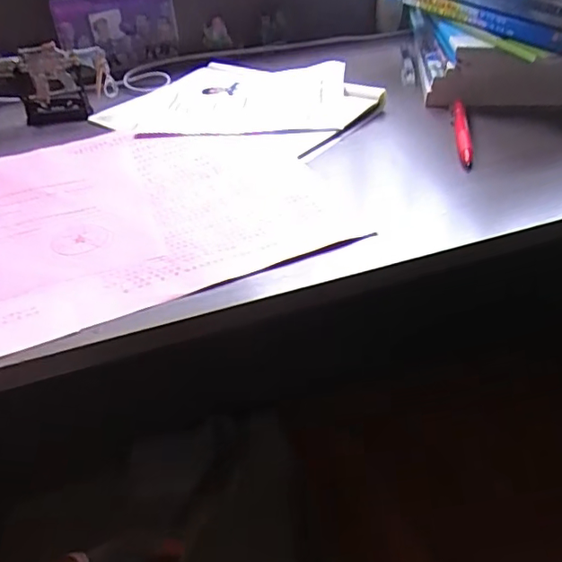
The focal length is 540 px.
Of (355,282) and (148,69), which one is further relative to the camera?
(148,69)

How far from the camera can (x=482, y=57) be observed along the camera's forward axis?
1.674 ft

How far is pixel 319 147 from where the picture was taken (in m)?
0.50

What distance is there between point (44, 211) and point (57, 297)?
0.12 metres

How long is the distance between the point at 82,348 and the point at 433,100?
1.375 ft

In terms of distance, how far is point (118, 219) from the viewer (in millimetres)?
422

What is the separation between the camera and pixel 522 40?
50.5cm

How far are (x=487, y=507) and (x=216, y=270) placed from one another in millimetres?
452

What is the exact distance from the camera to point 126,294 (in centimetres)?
35.0

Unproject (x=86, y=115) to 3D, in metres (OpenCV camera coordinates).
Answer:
(-0.214, -0.182, 0.597)

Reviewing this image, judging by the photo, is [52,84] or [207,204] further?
[52,84]

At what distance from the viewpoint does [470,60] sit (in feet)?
1.69

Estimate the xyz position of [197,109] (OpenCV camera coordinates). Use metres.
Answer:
(-0.091, -0.185, 0.589)

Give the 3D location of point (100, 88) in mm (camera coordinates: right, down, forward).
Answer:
(-207, -221, 624)

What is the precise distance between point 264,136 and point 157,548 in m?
0.38

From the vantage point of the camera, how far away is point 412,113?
1.769 ft

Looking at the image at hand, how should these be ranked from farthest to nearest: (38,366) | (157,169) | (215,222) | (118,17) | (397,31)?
1. (397,31)
2. (118,17)
3. (157,169)
4. (215,222)
5. (38,366)

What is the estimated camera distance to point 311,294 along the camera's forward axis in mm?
346

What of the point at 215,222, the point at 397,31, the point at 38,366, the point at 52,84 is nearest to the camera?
the point at 38,366

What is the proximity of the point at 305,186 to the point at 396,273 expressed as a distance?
13.2cm

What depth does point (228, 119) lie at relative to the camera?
54.9 centimetres

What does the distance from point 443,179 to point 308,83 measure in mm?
216

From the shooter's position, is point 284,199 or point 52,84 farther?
point 52,84
